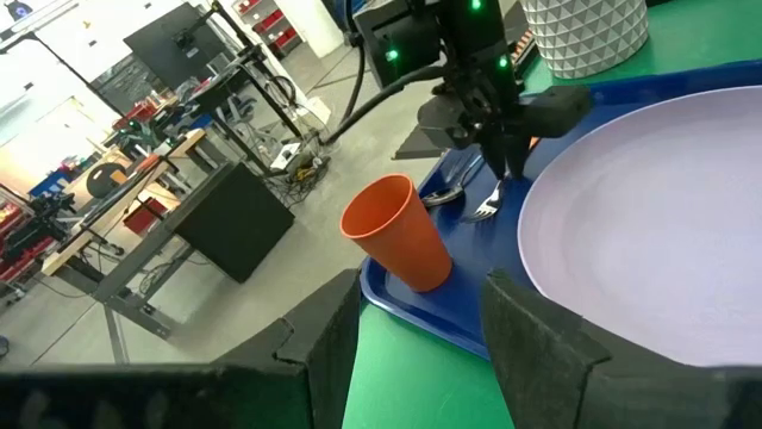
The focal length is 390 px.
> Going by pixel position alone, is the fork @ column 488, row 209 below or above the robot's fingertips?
above
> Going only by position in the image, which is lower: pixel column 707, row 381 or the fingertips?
pixel column 707, row 381
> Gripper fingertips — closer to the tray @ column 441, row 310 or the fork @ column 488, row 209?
tray
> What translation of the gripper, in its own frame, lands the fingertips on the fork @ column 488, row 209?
right 10.7 cm / down 8.5 cm / forward 32.0 cm
